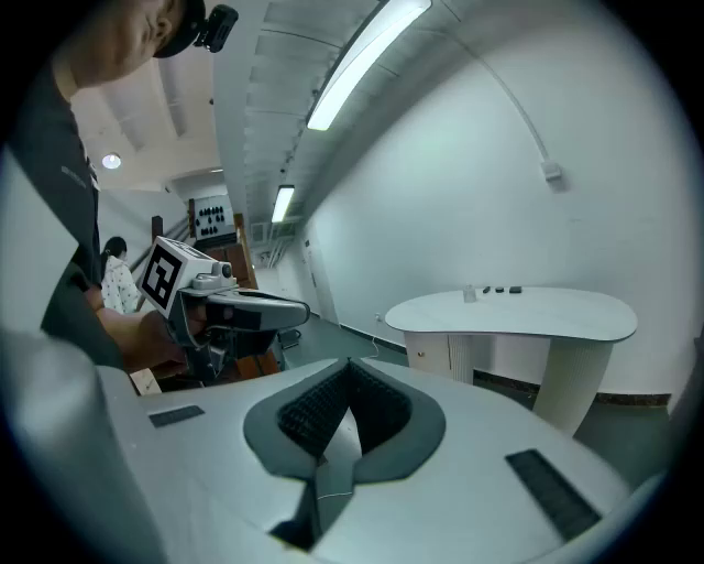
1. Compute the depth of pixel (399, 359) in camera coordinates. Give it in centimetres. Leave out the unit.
166
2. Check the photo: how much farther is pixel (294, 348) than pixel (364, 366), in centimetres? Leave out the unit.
248
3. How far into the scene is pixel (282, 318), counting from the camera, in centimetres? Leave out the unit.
16
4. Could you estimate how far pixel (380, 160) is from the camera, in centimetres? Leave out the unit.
134
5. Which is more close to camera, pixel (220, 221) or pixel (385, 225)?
pixel (385, 225)
